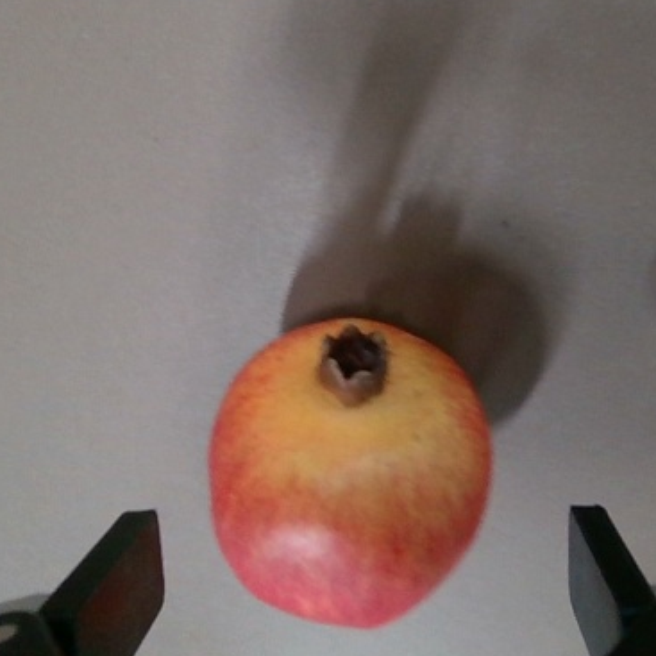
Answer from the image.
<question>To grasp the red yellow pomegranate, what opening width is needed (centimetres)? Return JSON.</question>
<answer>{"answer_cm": 6.7}</answer>
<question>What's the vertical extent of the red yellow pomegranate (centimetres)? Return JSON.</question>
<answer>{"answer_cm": 7.6}</answer>
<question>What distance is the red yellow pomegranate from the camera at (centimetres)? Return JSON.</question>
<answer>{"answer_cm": 15.0}</answer>
